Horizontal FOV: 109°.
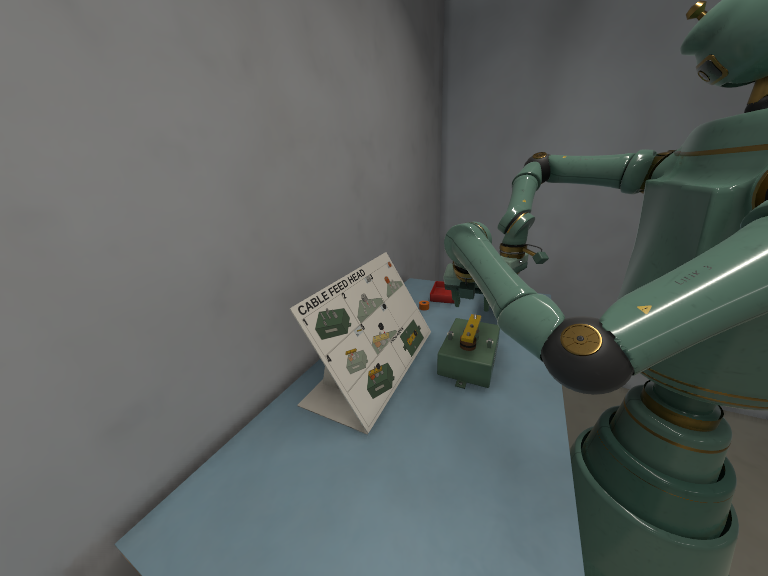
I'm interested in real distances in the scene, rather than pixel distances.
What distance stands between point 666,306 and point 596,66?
5.096 ft

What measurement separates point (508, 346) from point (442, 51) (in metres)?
1.58

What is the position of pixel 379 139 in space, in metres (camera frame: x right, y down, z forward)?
(-0.016, -0.540, 1.002)

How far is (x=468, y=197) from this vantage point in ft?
5.55

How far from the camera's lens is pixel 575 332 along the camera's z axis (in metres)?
0.32

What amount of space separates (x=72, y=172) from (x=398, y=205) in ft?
3.31

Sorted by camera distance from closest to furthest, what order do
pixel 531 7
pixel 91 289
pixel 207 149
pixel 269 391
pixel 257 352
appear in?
pixel 91 289, pixel 207 149, pixel 257 352, pixel 269 391, pixel 531 7

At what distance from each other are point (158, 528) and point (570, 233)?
189.0cm

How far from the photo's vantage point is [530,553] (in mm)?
379

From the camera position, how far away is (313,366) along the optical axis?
0.78 m

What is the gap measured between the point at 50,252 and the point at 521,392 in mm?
847

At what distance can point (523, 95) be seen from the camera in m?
1.40

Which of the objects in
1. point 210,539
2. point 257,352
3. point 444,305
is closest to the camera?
point 210,539

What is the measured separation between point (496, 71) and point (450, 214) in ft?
2.45

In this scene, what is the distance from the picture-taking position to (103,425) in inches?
15.89

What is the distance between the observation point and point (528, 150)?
4.834ft

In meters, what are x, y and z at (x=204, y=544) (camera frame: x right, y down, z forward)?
(-0.267, 0.381, 0.410)

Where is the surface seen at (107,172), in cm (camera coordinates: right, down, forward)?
(-37.5, -15.7, 37.4)

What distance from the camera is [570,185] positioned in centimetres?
144.8

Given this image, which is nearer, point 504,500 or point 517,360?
point 504,500

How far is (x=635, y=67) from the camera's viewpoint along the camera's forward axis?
3.930 ft

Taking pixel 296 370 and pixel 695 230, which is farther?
pixel 296 370

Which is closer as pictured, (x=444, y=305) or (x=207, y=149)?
(x=207, y=149)
